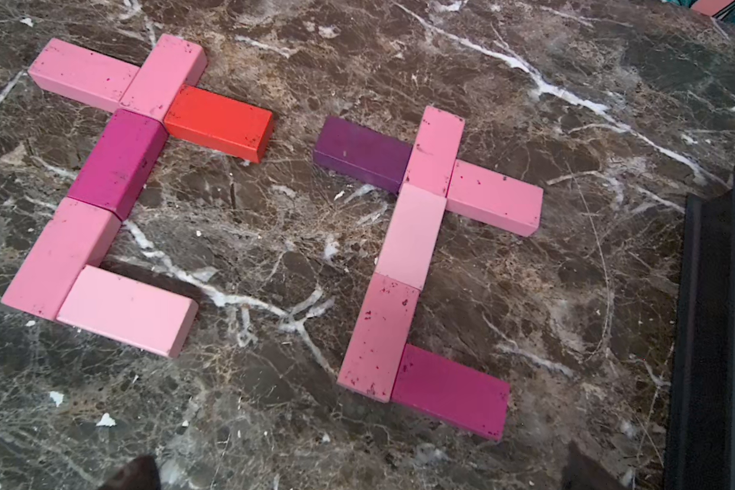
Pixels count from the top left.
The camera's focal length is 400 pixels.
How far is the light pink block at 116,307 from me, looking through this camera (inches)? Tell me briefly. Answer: The estimated depth of the light pink block at 116,307 from the camera is 8.1 inches.
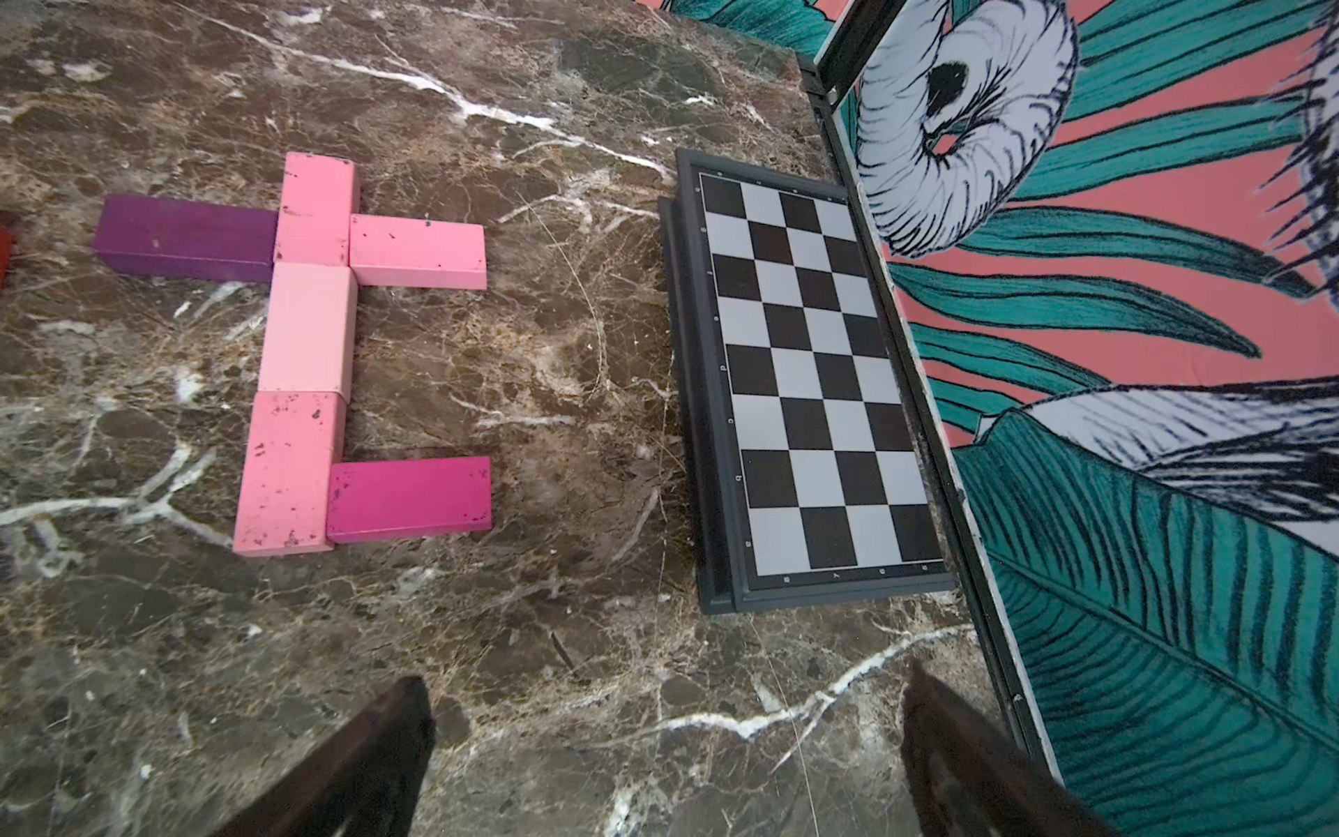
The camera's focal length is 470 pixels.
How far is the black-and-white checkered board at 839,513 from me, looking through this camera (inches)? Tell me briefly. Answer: The estimated depth of the black-and-white checkered board at 839,513 from the camera is 9.3 inches.
